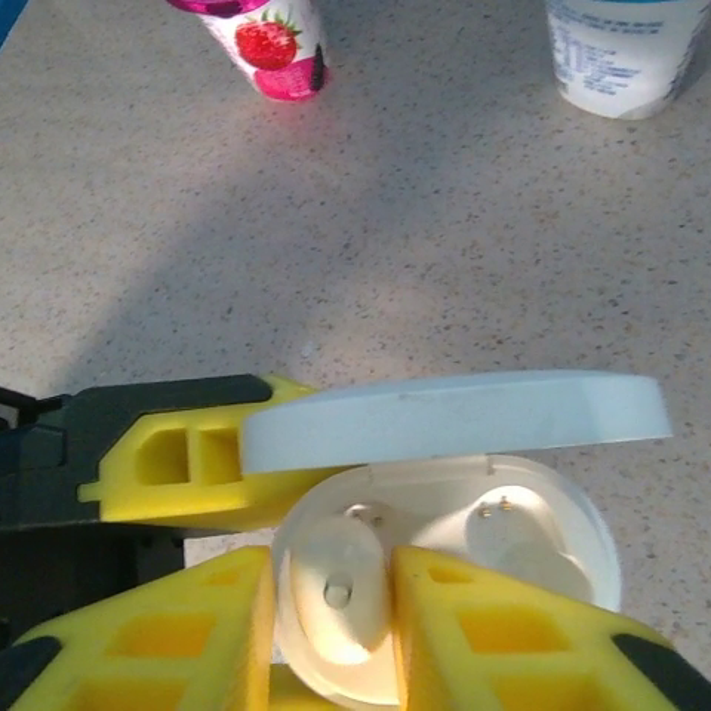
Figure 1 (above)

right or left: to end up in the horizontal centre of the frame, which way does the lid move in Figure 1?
left

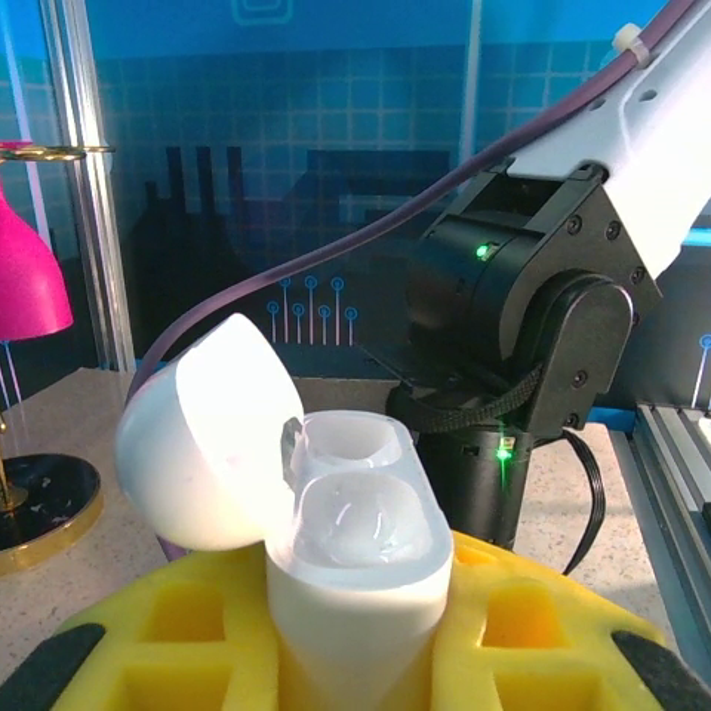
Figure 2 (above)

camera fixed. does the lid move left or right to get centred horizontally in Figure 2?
right

